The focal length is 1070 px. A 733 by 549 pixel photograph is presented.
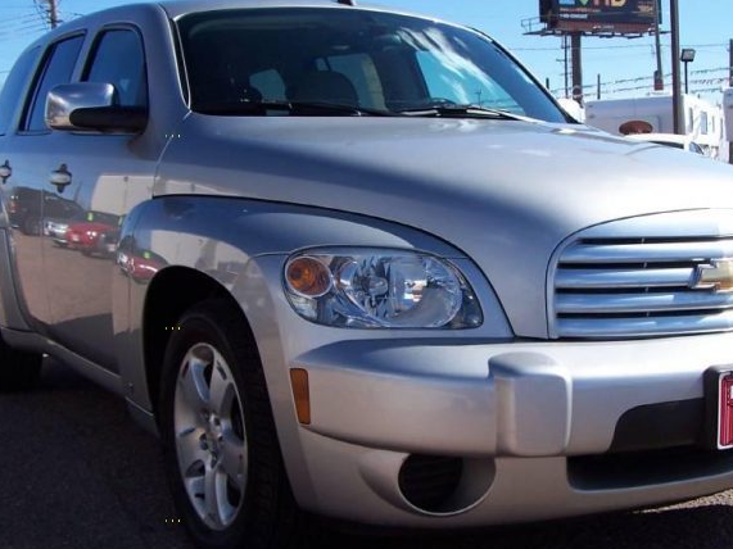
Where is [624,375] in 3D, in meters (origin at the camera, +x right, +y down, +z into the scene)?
(0.61, 0.24, 2.51)

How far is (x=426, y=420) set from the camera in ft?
8.09

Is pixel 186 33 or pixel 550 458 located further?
pixel 186 33

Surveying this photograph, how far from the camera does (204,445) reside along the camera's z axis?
3223 millimetres

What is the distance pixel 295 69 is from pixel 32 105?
184 centimetres

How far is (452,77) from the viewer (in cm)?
418

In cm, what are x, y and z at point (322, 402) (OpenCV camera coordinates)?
(-11, 31, 259)

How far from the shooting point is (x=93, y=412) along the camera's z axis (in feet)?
16.9

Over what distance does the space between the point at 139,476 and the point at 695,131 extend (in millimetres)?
25496

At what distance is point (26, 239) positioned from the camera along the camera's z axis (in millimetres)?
4691

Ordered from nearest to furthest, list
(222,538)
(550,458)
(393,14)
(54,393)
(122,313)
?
1. (550,458)
2. (222,538)
3. (122,313)
4. (393,14)
5. (54,393)

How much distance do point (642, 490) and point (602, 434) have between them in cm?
26

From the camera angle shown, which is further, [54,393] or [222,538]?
[54,393]

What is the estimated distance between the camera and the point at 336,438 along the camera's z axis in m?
2.60

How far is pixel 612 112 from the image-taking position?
25247mm

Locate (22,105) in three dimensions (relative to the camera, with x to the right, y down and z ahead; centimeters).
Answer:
(-166, -82, 524)

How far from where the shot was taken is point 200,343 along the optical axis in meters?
3.11

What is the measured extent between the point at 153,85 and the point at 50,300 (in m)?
1.17

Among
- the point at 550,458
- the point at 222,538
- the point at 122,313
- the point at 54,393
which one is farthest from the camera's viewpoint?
the point at 54,393

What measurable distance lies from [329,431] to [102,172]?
174cm

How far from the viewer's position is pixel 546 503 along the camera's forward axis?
2.58m

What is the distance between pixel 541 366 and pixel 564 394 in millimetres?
83

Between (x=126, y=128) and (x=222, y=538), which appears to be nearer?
(x=222, y=538)
